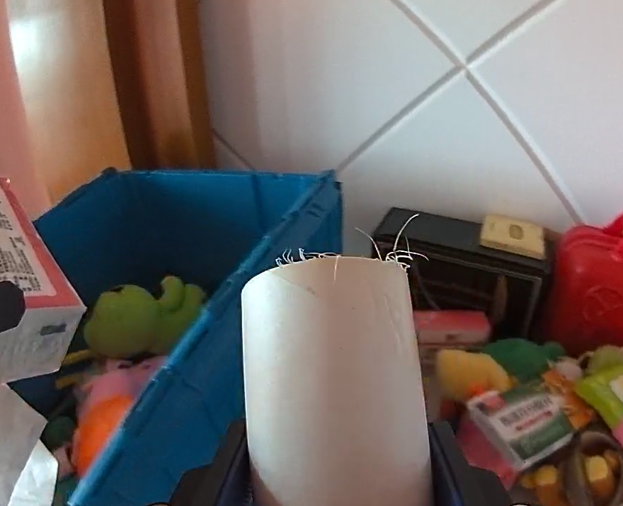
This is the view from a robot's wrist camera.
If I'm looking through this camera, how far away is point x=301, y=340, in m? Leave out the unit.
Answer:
0.10
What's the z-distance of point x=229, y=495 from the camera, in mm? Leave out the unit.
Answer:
81
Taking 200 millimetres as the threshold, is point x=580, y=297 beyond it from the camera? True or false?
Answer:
True
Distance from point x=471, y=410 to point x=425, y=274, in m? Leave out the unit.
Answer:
0.28
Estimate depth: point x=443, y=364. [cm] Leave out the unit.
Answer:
54
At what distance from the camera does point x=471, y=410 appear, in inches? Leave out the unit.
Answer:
17
